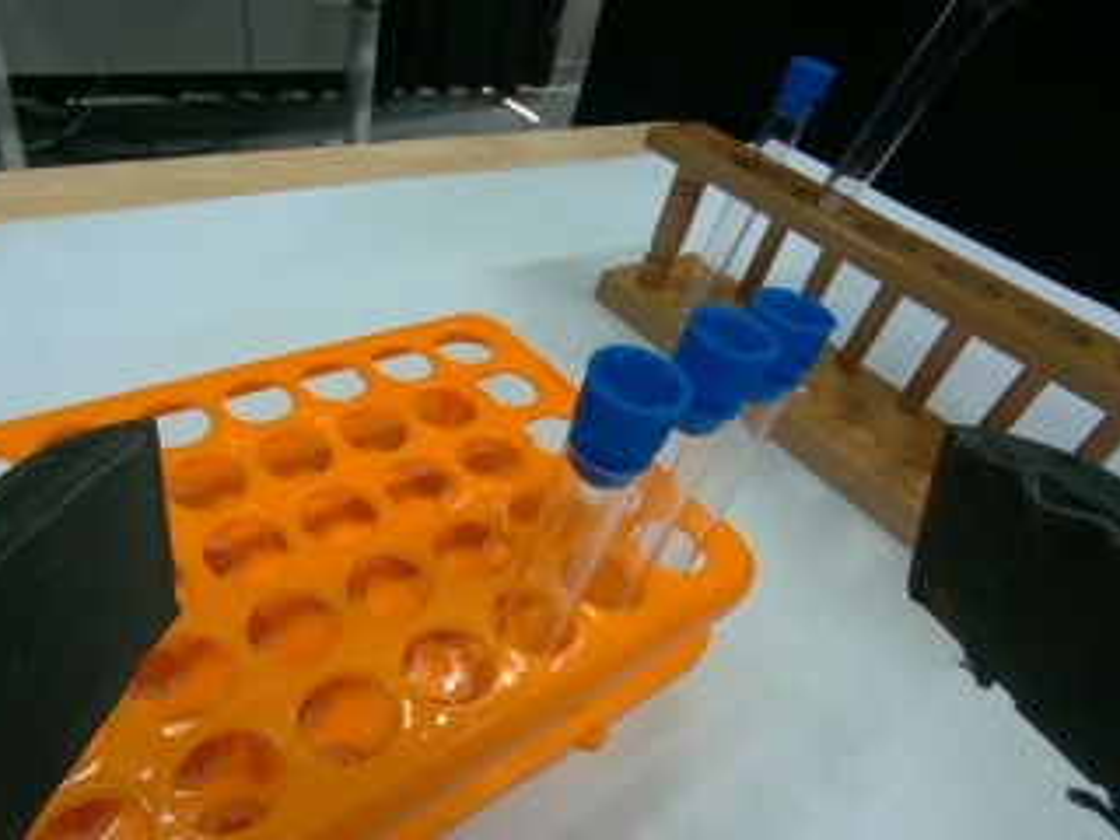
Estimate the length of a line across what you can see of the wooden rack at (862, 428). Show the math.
Physical span ≈ 9.2 cm
Opposite edges: (840, 493), (962, 260)
Span in pixels = √((962 - 840)² + (493 - 260)²) = 263 px
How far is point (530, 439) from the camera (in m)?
0.210
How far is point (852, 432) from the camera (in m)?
0.299
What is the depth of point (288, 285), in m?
0.336
